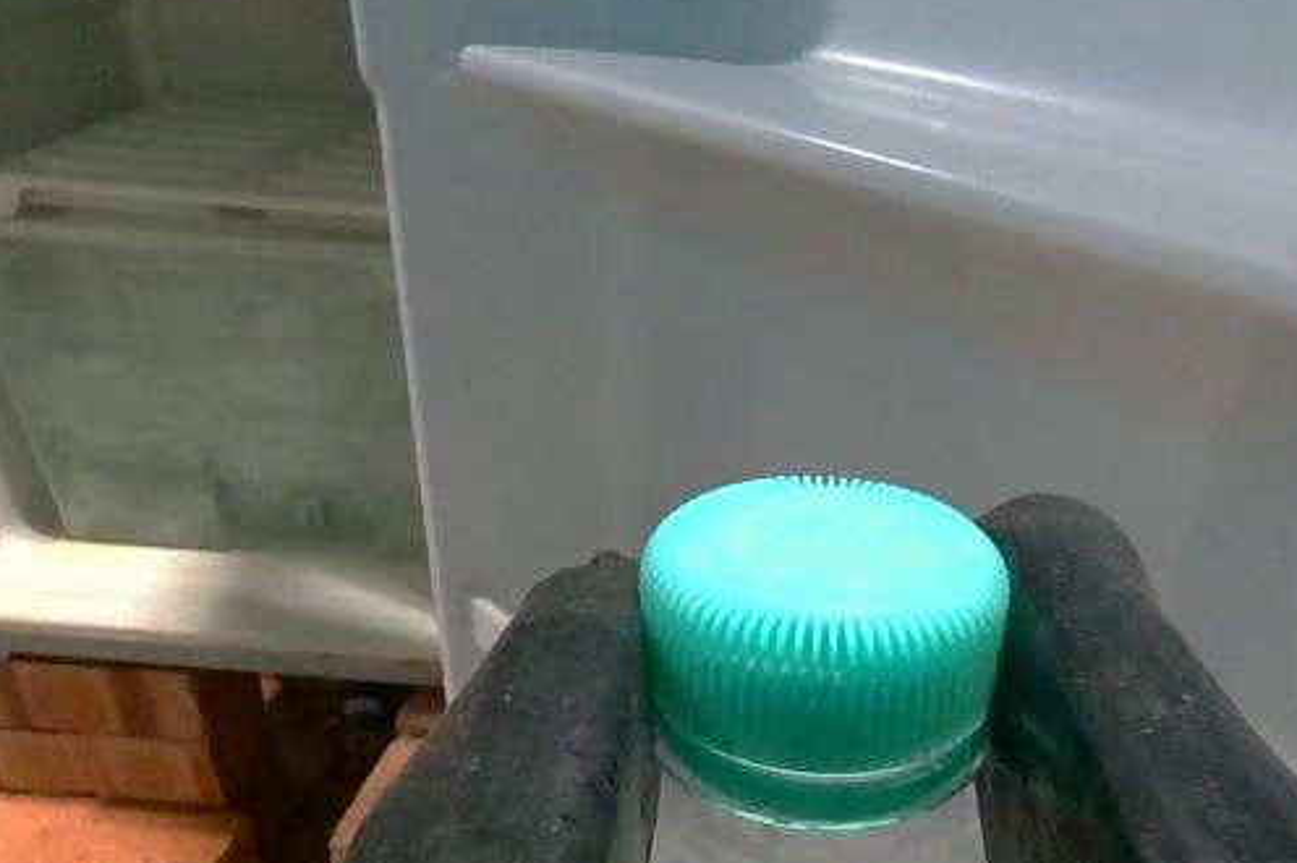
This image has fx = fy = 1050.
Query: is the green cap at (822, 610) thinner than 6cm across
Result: Yep
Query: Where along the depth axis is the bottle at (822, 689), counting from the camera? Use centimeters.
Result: 7cm
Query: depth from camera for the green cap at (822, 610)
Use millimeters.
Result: 75mm
